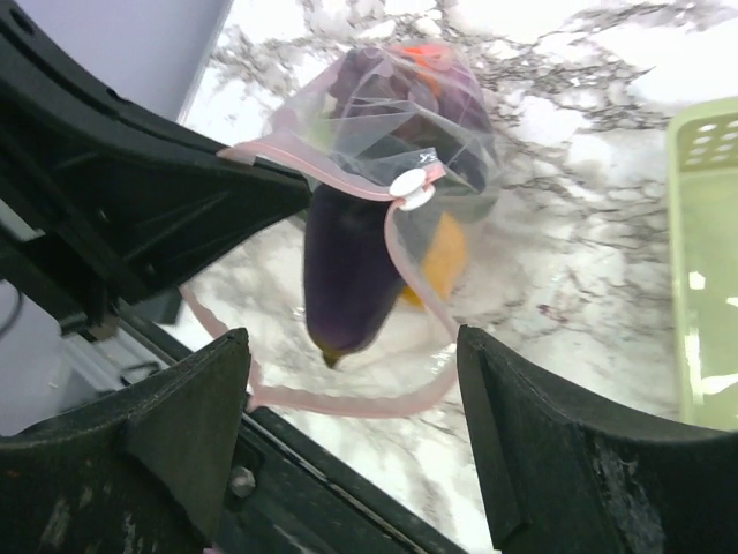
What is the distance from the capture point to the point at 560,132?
1.258 ft

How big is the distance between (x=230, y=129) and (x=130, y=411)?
1.772 ft

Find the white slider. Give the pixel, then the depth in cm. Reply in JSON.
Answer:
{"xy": [412, 188], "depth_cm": 17.3}

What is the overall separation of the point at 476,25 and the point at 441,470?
413mm

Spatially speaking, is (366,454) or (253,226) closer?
(253,226)

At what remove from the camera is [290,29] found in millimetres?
539

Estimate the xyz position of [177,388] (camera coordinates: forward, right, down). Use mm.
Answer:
(95, -41, 23)

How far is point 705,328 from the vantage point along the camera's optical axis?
1.046 ft

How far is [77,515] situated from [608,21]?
47.1cm

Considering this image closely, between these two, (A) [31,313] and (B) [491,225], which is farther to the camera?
(A) [31,313]

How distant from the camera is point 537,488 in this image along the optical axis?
7.9cm

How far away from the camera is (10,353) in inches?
23.74

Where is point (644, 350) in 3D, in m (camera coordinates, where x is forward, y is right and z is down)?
(0.335, 0.203, 0.052)

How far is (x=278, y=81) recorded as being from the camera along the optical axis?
53.6 cm

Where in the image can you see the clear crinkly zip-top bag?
[382, 105]

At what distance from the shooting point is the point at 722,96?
1.100ft

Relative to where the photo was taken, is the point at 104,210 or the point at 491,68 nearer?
the point at 104,210

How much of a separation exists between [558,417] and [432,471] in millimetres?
349

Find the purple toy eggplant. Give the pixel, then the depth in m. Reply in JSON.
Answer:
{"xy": [346, 266], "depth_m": 0.233}

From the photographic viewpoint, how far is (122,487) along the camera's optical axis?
0.242 ft
